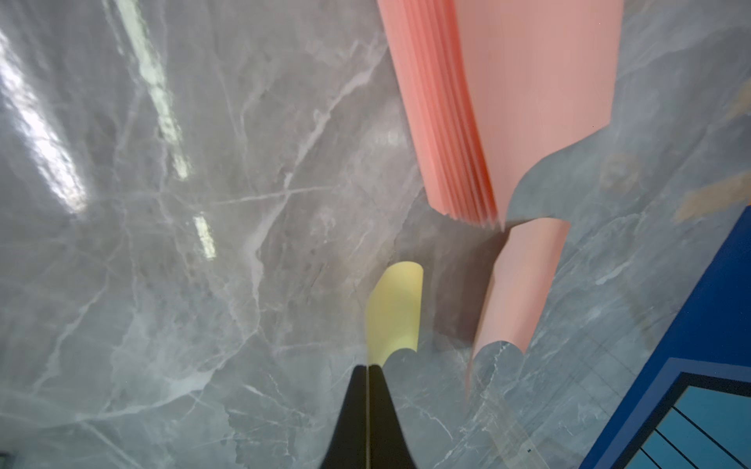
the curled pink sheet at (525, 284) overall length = 7.3 centimeters
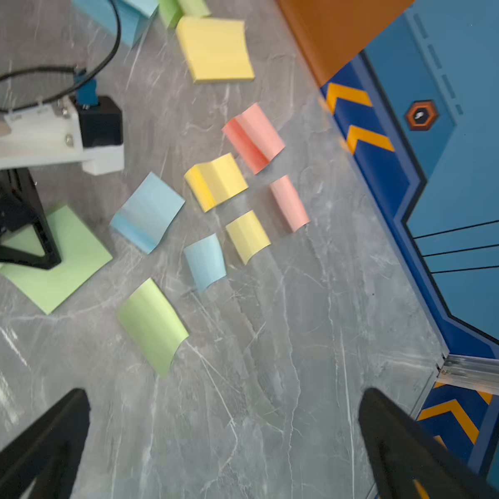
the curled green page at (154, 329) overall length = 7.8 centimeters
